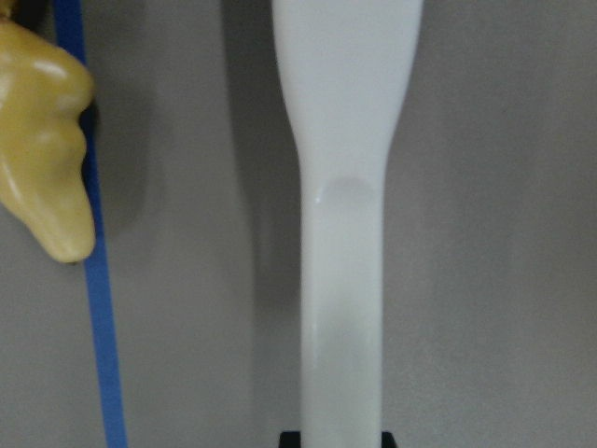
The spot at pixel (199, 108): more than 22 centimetres from the lens or not? Yes or no?
No.
Say the depth of the spot at pixel (203, 198).
Approx. 17.5 centimetres.
How far from the camera would you say the spot at pixel (580, 46) is?
Approx. 16.1 centimetres.
how about the spot at pixel (264, 291), is it farther than 8 centimetres from the camera
Yes or no?
Yes.
Work out how far the spot at pixel (145, 78) is from the camera's viewpoint.
Approx. 16.3 centimetres.
